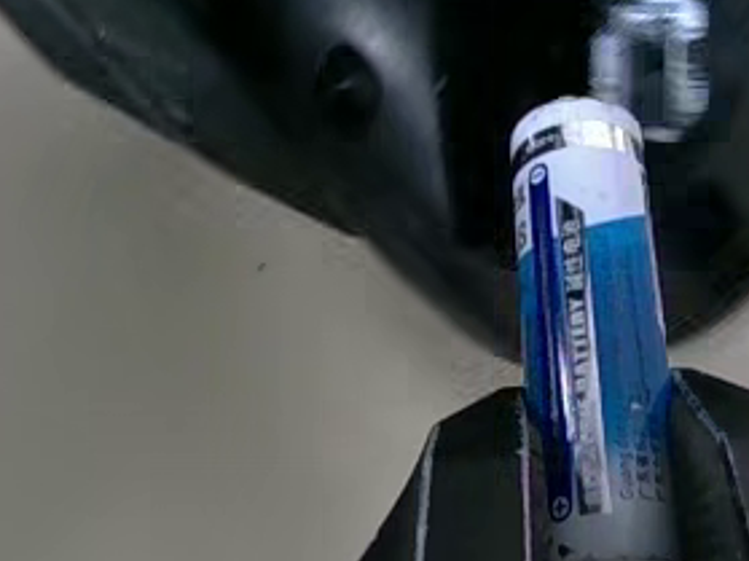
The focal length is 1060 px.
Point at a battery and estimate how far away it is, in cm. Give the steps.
Pixel: (589, 331)
Endpoints: (522, 352), (663, 341)
Span in pixels = sqrt((663 - 522)^2 + (352 - 341)^2) = 141 px
True span ≈ 1.3 cm
Distance = focal length * true span / span in pixels = 1060 * 1.3 / 141 = 9.8 cm
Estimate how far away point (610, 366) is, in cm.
9.4
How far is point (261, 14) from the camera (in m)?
0.126
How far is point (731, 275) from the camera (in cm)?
12.3
